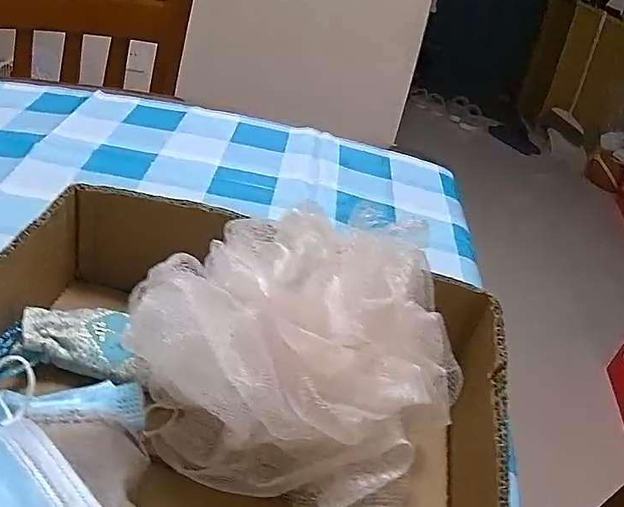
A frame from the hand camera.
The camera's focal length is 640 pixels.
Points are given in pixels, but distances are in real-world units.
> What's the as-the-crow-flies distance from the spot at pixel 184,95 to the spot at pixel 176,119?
roughly 161.2 cm
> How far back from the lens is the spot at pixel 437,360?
Its depth is about 25.7 cm.
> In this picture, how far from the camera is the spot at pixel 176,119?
Roughly 63.5 cm.
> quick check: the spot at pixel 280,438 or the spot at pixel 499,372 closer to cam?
Looks like the spot at pixel 280,438.
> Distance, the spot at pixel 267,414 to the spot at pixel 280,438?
Roughly 1.1 cm in a straight line.
